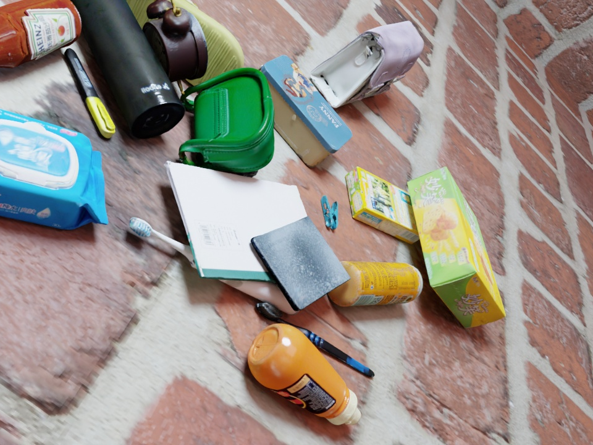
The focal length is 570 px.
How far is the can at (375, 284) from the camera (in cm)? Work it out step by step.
Edge pixels: (328, 292), (420, 292)
Actual span across the line of sight ≈ 12.4 cm
Span in the image = 420 − 328 = 92 px
Depth = focal length × actual span / span in the image = 570 × 12.4 / 92 = 76.8 cm
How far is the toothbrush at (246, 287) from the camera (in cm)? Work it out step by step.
Edge pixels: (128, 225), (290, 305)
Actual span across the line of sight ≈ 19.8 cm
Span in the image = √((290 − 128)² + (305 − 225)²) = 181 px
Depth = focal length × actual span / span in the image = 570 × 19.8 / 181 = 62.4 cm
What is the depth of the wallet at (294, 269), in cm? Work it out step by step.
Edge pixels: (278, 228), (323, 295)
Actual span across the line of sight ≈ 9.6 cm
Span in the image = √((323 − 278)² + (295 − 228)²) = 81 px
Depth = focal length × actual span / span in the image = 570 × 9.6 / 81 = 67.6 cm
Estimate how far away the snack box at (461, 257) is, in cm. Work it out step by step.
Edge pixels: (429, 172), (476, 326)
Actual span across the line of sight ≈ 25.8 cm
Span in the image = √((476 − 429)² + (326 − 172)²) = 161 px
Depth = focal length × actual span / span in the image = 570 × 25.8 / 161 = 91.3 cm
